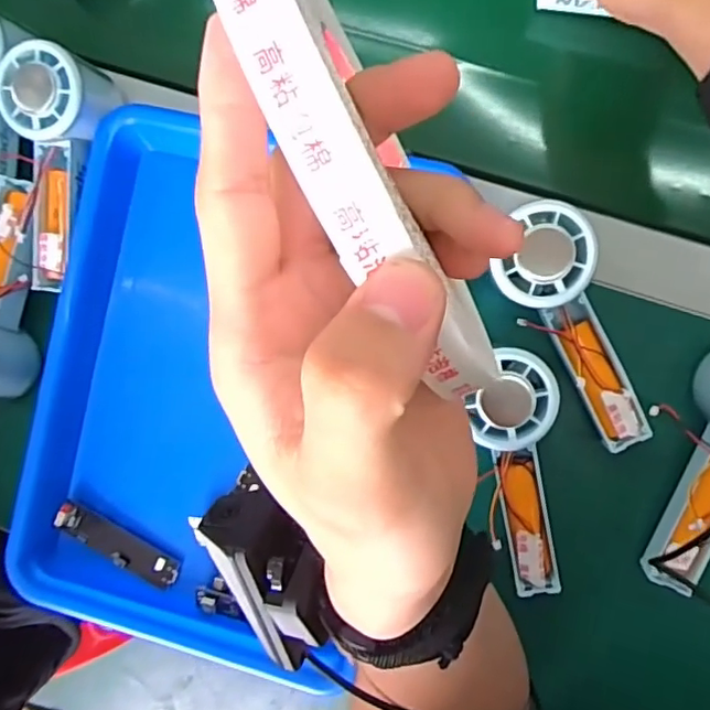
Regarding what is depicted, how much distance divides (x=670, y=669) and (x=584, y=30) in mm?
409

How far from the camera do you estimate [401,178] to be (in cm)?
17.2

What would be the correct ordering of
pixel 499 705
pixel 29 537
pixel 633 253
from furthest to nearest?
1. pixel 633 253
2. pixel 29 537
3. pixel 499 705

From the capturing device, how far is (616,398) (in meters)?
0.372

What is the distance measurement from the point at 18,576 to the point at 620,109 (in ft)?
1.664

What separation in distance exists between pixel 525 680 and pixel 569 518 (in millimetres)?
103

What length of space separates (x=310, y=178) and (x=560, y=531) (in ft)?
1.078

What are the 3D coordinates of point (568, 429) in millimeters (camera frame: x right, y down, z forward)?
(131, 46, 389)

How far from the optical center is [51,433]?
429mm

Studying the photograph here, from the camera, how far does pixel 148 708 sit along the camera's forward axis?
3.963 feet

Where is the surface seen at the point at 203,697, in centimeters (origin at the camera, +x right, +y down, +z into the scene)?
(-28.7, 65.0, 120.2)

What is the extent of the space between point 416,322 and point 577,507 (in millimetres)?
308

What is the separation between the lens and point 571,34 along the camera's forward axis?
42.2cm

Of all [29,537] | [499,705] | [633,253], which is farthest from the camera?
[633,253]

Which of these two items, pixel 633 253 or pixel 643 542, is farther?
pixel 633 253

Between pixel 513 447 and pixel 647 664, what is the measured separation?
6.84 inches

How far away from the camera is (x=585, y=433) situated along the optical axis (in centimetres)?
39.0

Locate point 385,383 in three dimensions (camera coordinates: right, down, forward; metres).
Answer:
(0.006, 0.006, 0.126)

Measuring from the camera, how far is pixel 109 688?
1212mm

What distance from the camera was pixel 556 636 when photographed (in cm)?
39.4

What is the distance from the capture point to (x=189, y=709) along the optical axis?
3.963 ft

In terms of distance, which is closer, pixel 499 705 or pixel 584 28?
pixel 499 705
